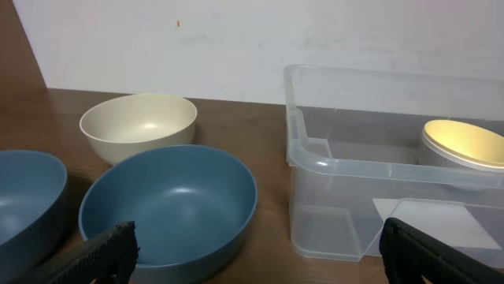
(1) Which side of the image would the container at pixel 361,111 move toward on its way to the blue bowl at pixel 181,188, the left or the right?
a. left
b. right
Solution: a.
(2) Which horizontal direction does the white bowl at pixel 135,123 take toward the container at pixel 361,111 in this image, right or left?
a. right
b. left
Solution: a.
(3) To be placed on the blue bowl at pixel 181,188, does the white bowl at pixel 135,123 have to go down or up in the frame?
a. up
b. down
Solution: b.
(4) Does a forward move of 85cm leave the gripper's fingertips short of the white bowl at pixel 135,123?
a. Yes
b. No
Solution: b.
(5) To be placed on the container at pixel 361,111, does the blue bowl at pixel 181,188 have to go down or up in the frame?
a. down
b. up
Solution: b.
